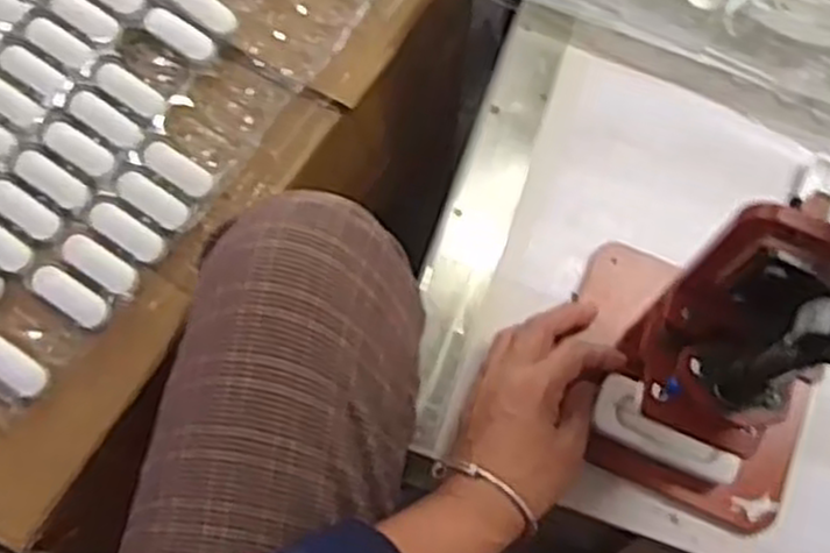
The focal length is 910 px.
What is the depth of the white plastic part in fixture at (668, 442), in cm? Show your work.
Edges: (598, 397), (739, 469)
Actual span ≈ 9.6 cm
Apparent span = √((739 - 598)² + (469 - 397)²) = 158 px
Depth = focal length · actual span / apparent span = 910 · 9.6 / 158 = 55.3 cm
